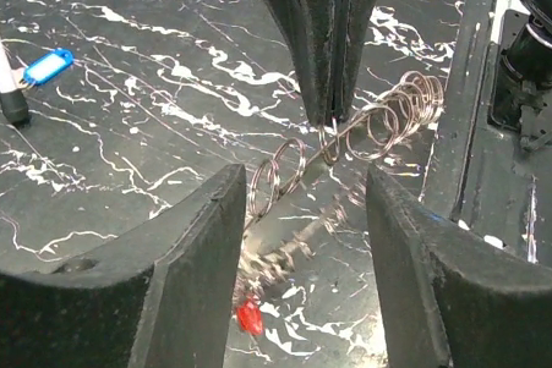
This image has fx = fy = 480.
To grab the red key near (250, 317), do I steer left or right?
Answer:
Going by the photo, left.
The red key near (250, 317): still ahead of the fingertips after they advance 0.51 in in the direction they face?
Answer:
yes
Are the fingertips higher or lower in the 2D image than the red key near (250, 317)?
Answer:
In the 2D image, the fingertips appear higher than the red key near (250, 317).
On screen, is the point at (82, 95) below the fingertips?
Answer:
No.
